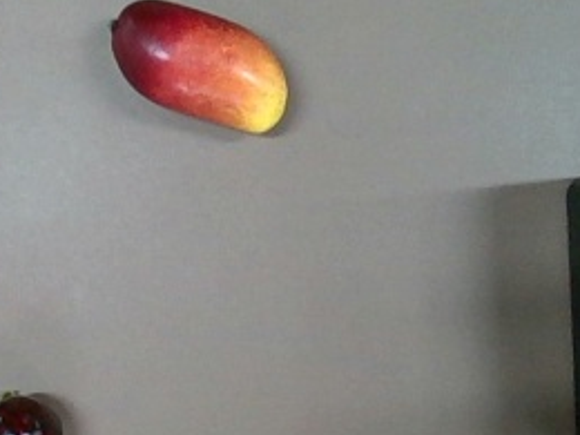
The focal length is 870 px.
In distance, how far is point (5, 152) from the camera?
603 mm

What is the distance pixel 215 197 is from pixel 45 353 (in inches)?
6.52

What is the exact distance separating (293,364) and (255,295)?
5.6 cm

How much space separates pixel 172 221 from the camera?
0.610 meters

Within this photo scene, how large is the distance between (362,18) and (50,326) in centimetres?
30.2

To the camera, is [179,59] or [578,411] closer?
[179,59]

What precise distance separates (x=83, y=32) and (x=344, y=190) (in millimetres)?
211

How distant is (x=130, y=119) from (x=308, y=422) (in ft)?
0.816

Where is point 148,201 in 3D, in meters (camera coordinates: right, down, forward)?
(-0.100, -0.011, 0.609)

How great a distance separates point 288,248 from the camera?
24.18 inches

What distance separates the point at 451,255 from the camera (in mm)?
621

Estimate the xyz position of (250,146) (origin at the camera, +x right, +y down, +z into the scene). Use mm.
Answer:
(-29, -48, 613)

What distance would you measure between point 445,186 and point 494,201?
0.035 metres

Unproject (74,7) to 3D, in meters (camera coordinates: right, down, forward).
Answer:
(-0.149, -0.143, 0.606)

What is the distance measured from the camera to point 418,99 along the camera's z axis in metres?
0.620

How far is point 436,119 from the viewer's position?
620mm

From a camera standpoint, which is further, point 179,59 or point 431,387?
point 431,387

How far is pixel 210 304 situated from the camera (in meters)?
0.611

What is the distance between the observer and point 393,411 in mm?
618

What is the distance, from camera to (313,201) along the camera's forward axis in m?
0.615
